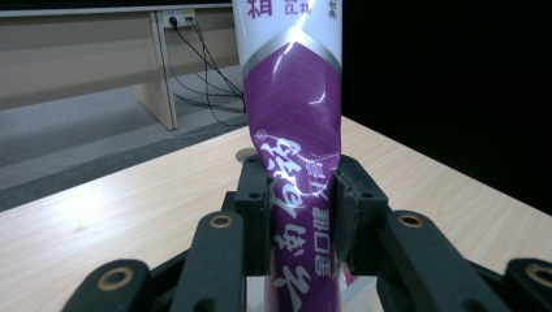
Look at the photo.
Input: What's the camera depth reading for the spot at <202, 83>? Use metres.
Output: 2.18 m
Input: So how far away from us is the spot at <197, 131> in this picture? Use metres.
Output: 1.83 m
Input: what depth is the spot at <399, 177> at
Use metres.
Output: 0.45 m
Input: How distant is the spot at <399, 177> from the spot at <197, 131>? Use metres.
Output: 1.56 m
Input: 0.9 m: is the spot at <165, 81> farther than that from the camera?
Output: yep
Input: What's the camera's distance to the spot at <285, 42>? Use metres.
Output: 0.08 m
